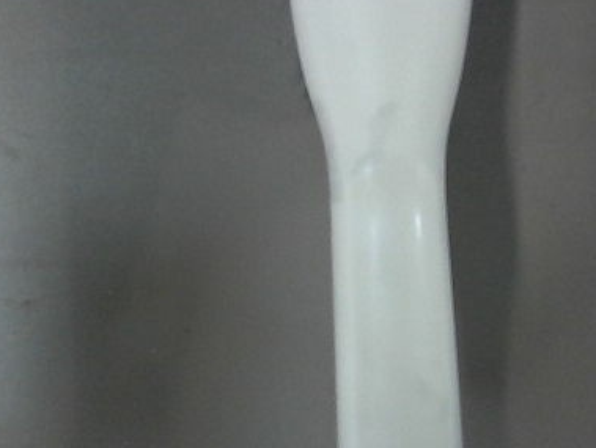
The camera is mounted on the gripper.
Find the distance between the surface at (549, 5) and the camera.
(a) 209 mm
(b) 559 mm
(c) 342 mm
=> a
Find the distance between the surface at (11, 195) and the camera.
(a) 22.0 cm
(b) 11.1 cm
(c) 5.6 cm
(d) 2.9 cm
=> a
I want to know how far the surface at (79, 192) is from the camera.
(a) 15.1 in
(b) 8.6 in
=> b
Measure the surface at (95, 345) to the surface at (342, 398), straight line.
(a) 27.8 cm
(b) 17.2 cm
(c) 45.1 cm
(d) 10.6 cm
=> d
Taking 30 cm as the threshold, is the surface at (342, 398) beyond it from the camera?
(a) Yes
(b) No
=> b
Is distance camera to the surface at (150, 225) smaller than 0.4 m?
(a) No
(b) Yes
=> b
